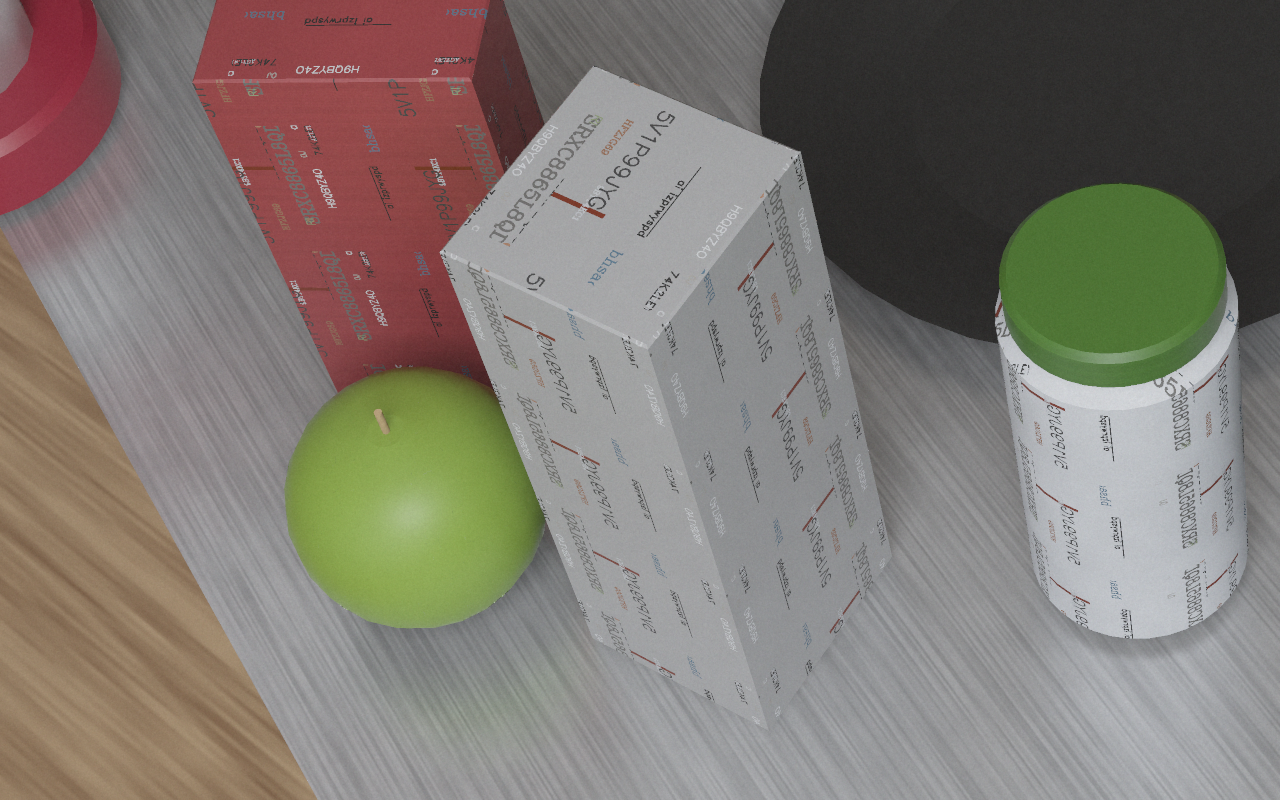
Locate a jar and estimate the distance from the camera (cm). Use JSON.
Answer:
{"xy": [1126, 407], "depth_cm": 81.6}

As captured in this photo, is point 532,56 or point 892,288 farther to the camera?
point 532,56

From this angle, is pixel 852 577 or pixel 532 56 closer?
pixel 852 577

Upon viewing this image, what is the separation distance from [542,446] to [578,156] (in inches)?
3.75

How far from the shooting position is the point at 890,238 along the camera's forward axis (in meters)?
1.011

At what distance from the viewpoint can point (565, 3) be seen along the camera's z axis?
1115 mm

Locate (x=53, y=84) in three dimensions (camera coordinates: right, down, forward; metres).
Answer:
(-0.210, -0.113, 1.091)

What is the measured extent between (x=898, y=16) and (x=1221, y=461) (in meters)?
0.271

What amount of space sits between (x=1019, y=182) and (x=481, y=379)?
194mm

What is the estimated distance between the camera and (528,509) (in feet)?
3.071

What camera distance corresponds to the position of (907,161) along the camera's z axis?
3.400ft

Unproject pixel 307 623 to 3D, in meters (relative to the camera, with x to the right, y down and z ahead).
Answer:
(-0.107, 0.072, 0.983)

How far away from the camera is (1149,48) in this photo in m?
1.047

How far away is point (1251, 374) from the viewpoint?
969 mm

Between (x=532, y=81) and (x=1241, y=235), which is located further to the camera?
(x=532, y=81)

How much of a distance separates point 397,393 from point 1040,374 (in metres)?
0.214

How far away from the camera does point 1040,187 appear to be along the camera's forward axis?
1022 millimetres

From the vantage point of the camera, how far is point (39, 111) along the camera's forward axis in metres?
1.085
